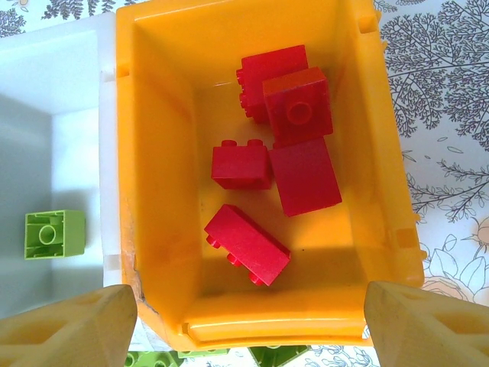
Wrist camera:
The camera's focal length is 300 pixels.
jaw alignment to the orange bin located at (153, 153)	47 millimeters left / 22 millimeters up.
forward end effector travel left to the orange bin	73 millimeters.
